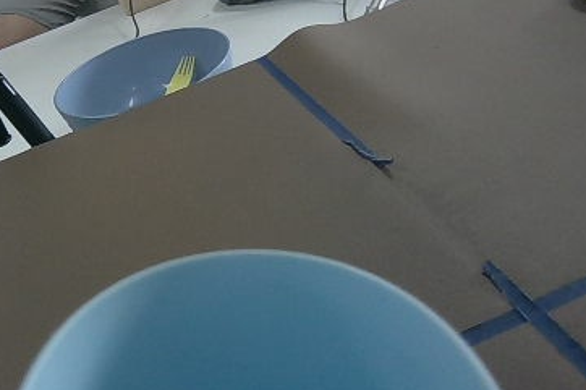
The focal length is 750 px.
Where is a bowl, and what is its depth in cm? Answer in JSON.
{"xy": [125, 78], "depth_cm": 87.1}
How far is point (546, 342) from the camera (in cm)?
35.1
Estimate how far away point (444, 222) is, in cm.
44.3
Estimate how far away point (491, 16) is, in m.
0.643
